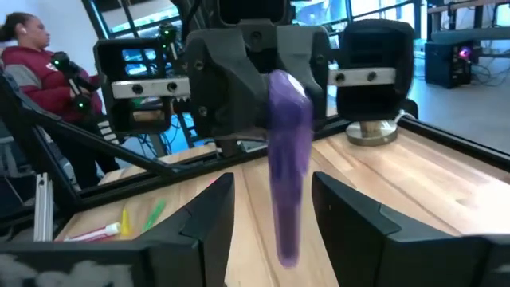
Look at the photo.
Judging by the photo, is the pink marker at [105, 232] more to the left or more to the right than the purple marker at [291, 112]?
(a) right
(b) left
(b) left

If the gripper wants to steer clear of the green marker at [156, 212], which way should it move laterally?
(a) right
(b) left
(a) right

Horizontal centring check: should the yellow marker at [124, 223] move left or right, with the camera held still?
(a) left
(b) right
(b) right

